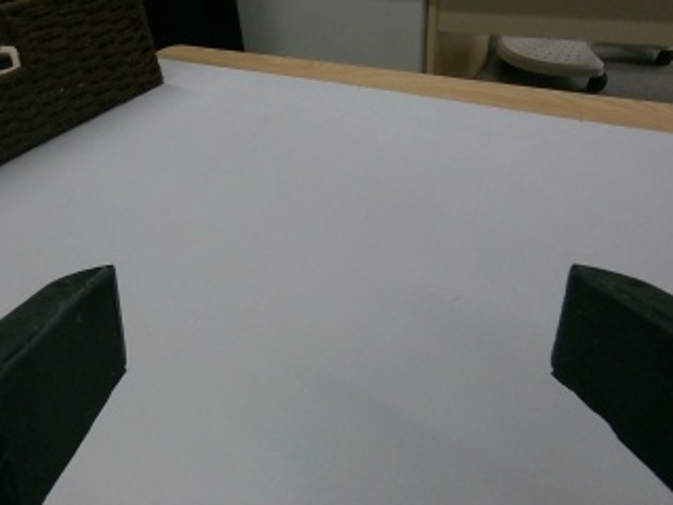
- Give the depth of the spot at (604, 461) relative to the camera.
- Close to 7.2 in.
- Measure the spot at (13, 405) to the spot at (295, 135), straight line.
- Roughly 14.3 in.
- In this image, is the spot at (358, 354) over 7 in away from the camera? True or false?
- True.
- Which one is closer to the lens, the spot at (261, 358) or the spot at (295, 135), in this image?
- The spot at (261, 358) is in front.
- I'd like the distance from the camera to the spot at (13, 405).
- It's 2.3 in away.
